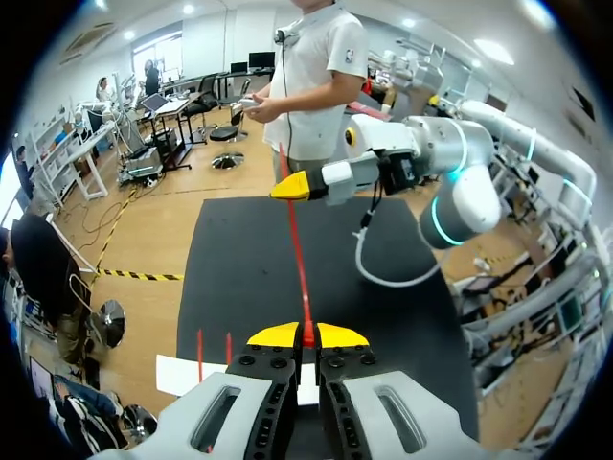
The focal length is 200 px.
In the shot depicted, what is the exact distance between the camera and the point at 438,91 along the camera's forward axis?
1.397 meters

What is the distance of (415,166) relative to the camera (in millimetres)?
223

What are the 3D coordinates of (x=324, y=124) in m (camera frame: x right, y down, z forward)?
(0.045, -0.385, 0.618)

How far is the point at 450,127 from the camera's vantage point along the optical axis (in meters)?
0.215

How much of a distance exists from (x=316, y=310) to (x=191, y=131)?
2.754m

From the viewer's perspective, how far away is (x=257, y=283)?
1.403 feet

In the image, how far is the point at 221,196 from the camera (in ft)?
5.555

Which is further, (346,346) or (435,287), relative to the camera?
(435,287)

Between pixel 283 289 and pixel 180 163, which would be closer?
pixel 283 289

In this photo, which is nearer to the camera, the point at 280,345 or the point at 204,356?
the point at 280,345

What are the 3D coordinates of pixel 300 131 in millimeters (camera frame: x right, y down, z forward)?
(-37, -362, 634)

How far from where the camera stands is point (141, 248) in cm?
123.9

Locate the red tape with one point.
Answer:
[300,260]

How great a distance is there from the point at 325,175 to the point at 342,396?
201 millimetres

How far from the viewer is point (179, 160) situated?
1.967 m

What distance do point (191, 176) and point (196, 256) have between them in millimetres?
1856

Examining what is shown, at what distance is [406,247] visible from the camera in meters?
0.543

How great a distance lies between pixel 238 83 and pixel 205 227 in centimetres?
457.1
